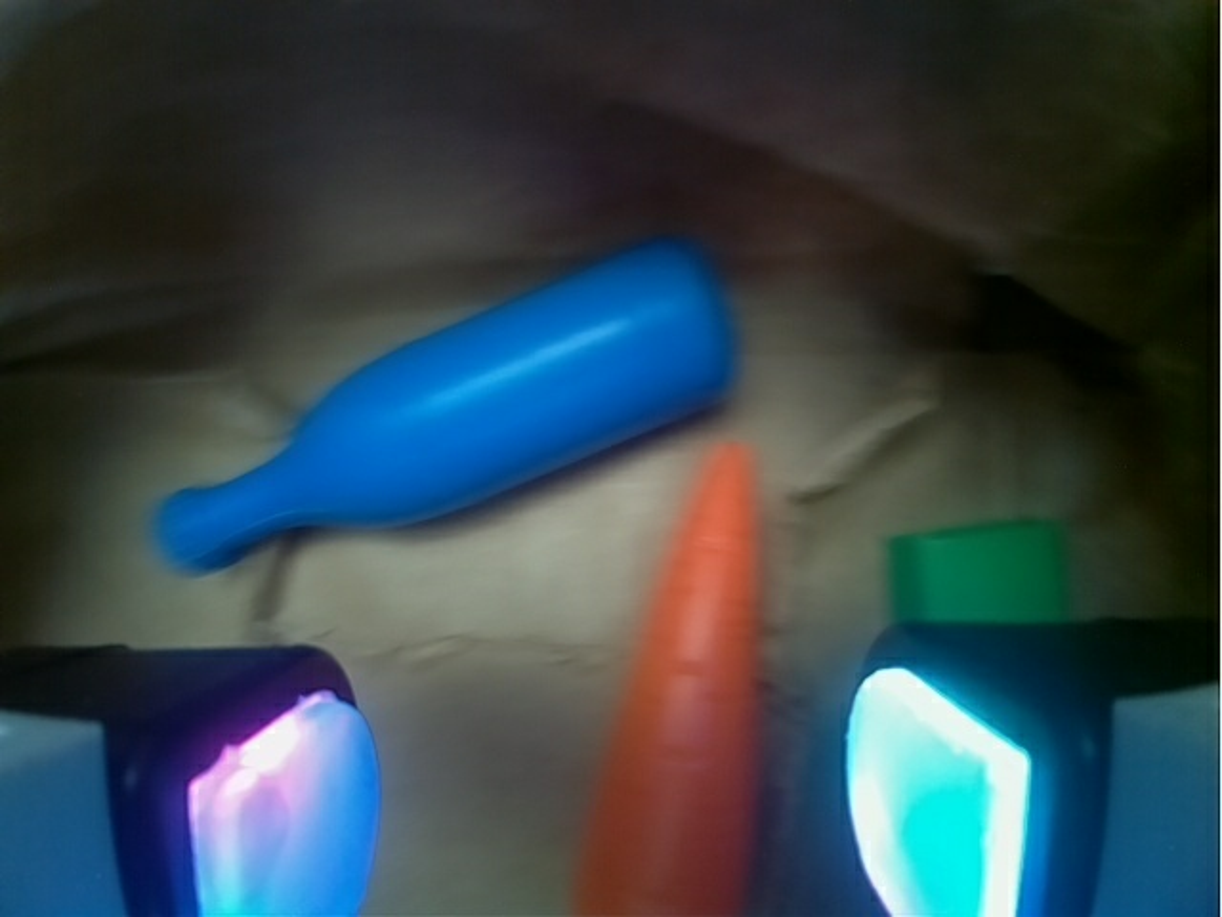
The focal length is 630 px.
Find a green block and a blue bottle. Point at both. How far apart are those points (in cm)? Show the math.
Green block: at (980, 570), depth ≈ 11.3 cm
Blue bottle: at (478, 411), depth ≈ 10.8 cm
Difference in the image plane ≈ 9.6 cm
Depth difference = 11.3 - 10.8 = 0.5 cm
Straight-line distance = √(difference in the image plane² + depth difference²) = √(9.6² + 0.5²) = 9.6 cm
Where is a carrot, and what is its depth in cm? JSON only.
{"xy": [688, 707], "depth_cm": 10.6}
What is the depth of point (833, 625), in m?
0.124
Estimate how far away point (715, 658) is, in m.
0.108
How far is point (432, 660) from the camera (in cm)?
12.9
